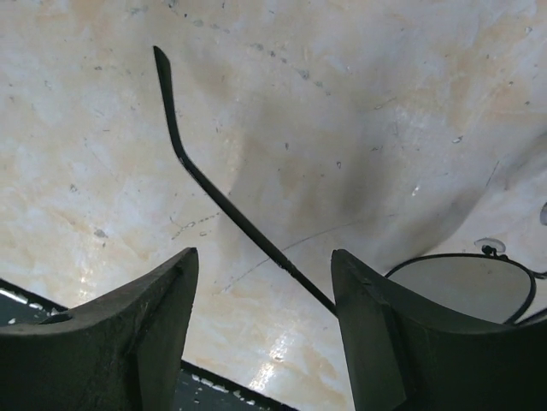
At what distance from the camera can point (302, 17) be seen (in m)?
0.13

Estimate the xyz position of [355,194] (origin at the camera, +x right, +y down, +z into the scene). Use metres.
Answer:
(0.038, -0.006, 0.156)

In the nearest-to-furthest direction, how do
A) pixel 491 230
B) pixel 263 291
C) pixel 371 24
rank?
pixel 371 24 < pixel 491 230 < pixel 263 291

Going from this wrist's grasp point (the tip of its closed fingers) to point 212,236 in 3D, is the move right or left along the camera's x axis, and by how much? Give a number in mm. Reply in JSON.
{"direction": "left", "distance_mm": 28}

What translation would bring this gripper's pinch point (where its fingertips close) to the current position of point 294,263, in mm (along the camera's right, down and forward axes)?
(15, 8, 26)

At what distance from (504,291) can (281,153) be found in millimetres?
123

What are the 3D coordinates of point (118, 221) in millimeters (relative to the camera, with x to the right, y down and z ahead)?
(-84, 7, 181)

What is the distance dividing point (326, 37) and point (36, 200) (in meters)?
0.17

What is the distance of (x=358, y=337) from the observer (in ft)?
0.34

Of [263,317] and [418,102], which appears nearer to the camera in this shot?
[418,102]

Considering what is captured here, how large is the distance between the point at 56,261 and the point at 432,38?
226 mm

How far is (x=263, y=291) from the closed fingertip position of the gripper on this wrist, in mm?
44

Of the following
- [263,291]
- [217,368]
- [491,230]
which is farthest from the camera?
[217,368]

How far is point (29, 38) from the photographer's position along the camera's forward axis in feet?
0.49

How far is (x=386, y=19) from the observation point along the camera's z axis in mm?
128

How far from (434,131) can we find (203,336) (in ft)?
0.56

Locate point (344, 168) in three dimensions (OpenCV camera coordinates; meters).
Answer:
(0.032, -0.018, 0.152)

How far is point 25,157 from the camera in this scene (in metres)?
0.17

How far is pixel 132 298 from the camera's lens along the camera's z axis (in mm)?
87

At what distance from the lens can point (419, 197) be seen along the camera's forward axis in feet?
0.50

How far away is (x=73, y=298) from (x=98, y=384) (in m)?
0.17

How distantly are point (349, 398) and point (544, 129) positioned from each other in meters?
0.18

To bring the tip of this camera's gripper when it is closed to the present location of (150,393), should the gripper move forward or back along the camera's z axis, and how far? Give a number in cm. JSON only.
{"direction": "back", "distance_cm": 6.0}

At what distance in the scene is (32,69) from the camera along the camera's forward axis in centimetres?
15.6

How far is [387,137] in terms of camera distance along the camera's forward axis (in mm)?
144

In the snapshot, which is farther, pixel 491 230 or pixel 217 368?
pixel 217 368

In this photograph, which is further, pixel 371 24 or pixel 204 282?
pixel 204 282
